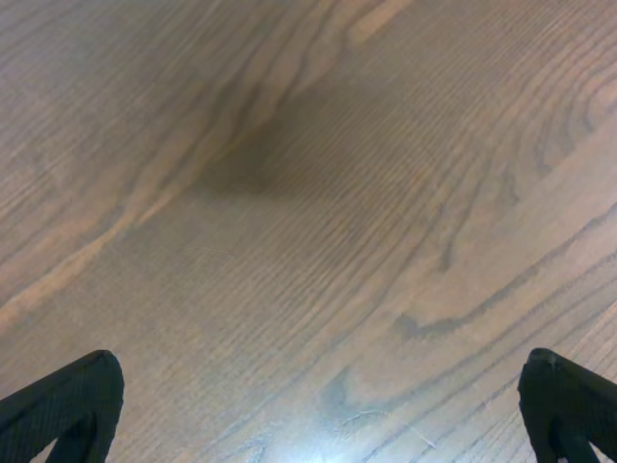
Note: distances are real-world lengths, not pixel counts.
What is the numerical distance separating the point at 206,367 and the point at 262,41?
265 millimetres

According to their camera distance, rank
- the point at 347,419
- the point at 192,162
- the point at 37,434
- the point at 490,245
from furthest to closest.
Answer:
the point at 192,162 > the point at 490,245 > the point at 347,419 > the point at 37,434

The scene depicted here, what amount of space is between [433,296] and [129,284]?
0.739ft

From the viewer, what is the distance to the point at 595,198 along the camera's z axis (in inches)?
12.33

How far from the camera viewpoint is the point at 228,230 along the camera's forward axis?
0.318 meters

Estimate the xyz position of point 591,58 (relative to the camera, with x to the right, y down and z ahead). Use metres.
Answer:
(0.235, -0.143, 0.338)

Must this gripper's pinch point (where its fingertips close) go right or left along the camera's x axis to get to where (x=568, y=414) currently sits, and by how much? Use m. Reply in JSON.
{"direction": "right", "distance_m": 0.046}

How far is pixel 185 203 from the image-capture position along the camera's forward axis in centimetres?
32.4

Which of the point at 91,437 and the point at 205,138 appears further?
the point at 205,138

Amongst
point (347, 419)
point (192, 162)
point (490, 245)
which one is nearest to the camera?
point (347, 419)

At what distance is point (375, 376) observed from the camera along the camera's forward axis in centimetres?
29.3

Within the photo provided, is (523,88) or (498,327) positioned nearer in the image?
(498,327)

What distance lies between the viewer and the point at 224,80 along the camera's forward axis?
0.346 metres

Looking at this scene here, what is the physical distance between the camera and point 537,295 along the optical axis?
0.300 metres

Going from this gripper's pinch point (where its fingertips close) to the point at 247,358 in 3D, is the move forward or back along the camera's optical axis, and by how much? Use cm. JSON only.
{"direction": "forward", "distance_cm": 20.3}

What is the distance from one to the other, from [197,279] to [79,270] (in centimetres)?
9.1

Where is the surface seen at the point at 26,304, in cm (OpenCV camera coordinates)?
(-21.0, 5.4, 31.2)

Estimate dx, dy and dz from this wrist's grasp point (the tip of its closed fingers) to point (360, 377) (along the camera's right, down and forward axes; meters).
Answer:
(0.035, 0.068, 0.198)

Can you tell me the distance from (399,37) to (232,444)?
34.1cm

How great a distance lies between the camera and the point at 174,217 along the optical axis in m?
0.322

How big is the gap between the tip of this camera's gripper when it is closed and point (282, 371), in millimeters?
212

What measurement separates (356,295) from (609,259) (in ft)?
0.625

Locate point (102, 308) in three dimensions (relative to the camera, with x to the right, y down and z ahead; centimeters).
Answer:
(-15.2, 5.7, 30.9)

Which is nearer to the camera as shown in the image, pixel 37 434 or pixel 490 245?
pixel 37 434

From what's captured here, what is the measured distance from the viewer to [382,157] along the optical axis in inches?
12.85

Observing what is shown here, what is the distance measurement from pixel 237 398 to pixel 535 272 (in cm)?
23.4

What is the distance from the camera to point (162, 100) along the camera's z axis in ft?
1.127
